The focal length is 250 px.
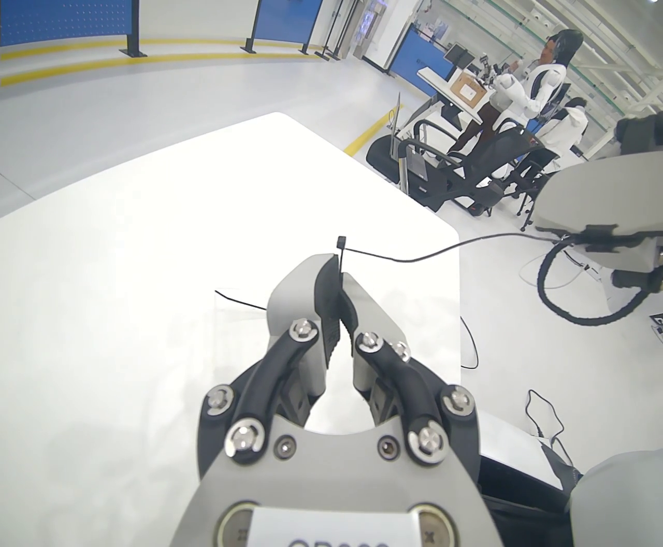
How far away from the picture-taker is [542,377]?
5.405 ft

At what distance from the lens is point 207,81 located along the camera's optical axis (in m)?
1.831

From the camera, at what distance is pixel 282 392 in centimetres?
7.7

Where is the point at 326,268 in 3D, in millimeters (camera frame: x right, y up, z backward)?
(-5, 3, -115)

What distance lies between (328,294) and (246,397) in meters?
0.054

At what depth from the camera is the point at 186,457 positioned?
0.628 ft

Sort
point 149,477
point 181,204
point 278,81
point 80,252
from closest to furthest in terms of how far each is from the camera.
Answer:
point 149,477 < point 80,252 < point 181,204 < point 278,81

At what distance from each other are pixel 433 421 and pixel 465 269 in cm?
216.0

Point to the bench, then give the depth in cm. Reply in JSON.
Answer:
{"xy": [154, 206], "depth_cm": 31.4}

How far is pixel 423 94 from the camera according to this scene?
471.3 centimetres

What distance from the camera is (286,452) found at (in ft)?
0.197

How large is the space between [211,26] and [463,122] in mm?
2441

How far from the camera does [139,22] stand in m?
1.534

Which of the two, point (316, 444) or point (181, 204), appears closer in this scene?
point (316, 444)

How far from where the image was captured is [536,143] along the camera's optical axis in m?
1.010

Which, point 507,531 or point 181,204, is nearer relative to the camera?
point 181,204

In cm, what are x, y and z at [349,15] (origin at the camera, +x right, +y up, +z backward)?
(17.5, 408.0, -366.7)

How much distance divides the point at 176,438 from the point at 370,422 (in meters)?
0.192
